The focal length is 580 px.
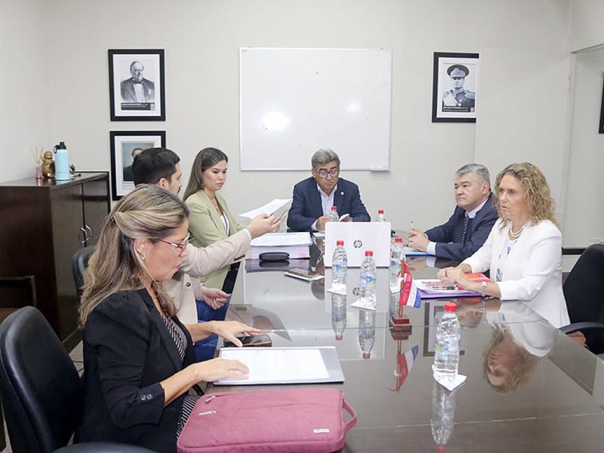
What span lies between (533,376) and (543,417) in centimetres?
24

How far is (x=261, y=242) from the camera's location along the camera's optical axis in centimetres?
335

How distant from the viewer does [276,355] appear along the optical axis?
1.71 metres

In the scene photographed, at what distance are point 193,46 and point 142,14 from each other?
1.60 ft

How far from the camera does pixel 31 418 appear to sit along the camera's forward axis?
1.38 m

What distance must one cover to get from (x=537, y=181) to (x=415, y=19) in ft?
9.75

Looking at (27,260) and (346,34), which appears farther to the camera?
(346,34)

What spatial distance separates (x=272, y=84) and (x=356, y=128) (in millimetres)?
819

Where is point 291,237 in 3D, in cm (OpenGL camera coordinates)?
(-6, -6, -349)

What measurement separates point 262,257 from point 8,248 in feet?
5.46

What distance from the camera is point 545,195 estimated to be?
2463mm

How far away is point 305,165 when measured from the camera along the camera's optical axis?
507 cm

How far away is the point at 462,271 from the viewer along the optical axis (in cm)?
255

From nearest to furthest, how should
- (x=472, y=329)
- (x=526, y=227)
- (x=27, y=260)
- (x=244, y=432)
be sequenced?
(x=244, y=432) < (x=472, y=329) < (x=526, y=227) < (x=27, y=260)

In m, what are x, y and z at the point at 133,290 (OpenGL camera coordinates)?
(-0.44, -0.17, -1.52)

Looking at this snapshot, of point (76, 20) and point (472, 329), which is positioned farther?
point (76, 20)

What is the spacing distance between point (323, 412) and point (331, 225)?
1428mm

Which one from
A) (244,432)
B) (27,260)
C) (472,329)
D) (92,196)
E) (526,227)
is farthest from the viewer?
(92,196)

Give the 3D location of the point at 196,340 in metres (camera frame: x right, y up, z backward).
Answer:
(-0.35, -0.38, -1.95)

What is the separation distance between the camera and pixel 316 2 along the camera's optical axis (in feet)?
16.0

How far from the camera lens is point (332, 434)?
1203 millimetres

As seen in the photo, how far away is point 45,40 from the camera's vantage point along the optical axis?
15.7ft
